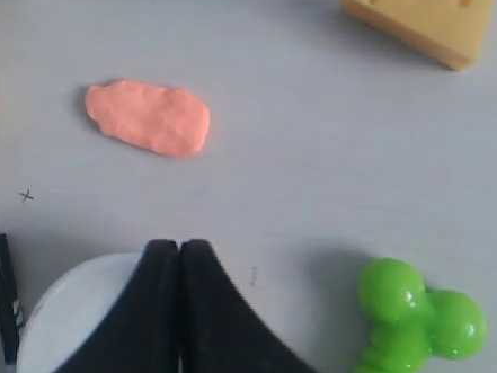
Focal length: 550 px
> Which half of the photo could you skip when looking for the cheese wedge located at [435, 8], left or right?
left
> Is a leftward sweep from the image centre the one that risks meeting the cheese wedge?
no
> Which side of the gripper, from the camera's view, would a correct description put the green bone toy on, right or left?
right
